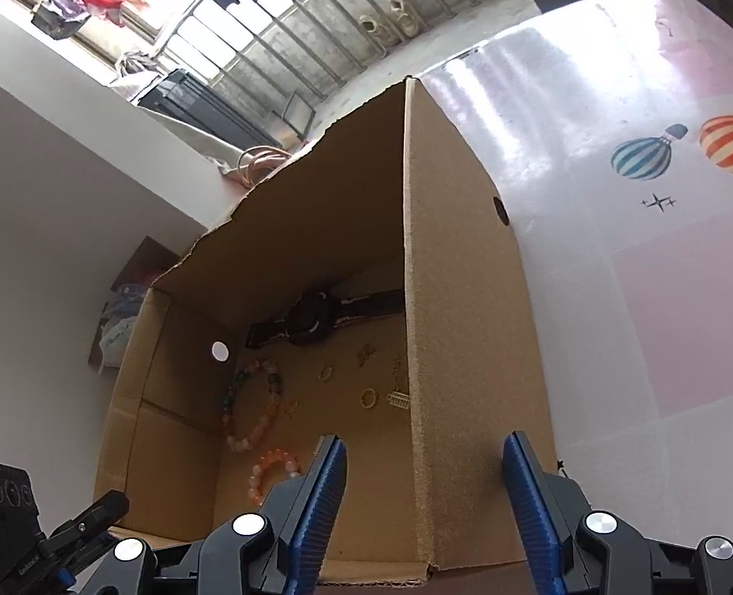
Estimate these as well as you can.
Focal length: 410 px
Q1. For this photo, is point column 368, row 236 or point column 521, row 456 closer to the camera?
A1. Point column 521, row 456.

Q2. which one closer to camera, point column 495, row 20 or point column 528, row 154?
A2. Point column 528, row 154.

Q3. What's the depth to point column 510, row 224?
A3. 23.9 cm.

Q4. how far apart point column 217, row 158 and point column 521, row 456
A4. 152.7 cm.

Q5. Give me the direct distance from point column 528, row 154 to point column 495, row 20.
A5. 181.1 cm.

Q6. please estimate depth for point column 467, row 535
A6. 8.7 cm.

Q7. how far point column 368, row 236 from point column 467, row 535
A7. 22.1 cm.

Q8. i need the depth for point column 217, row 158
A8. 138.4 cm.

